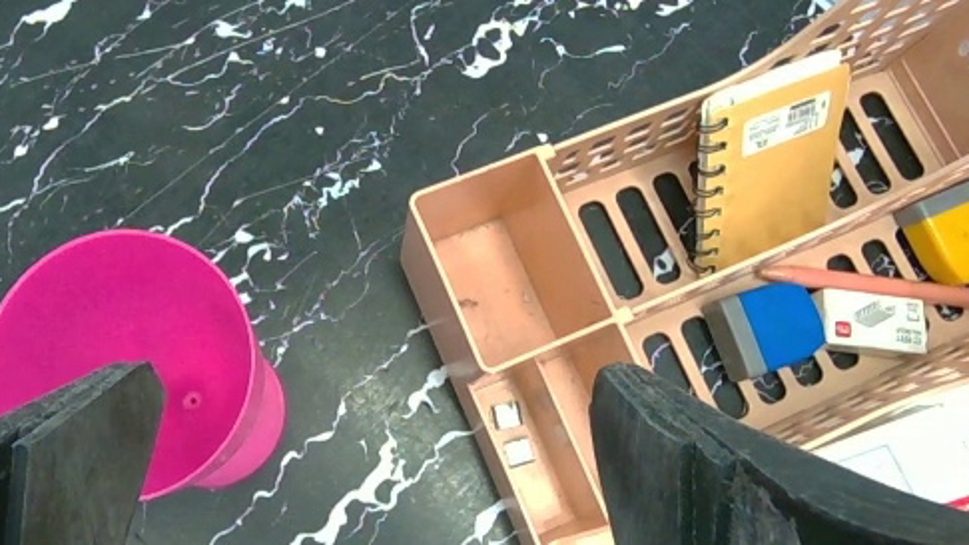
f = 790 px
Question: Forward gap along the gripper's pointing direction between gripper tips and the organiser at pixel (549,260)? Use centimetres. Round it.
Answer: Approximately 17 centimetres

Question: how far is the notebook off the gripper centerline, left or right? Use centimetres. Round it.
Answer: Right: 19 centimetres

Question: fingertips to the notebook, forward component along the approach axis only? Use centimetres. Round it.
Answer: Approximately 21 centimetres

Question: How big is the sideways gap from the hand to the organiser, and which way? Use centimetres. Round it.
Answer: Right: 8 centimetres

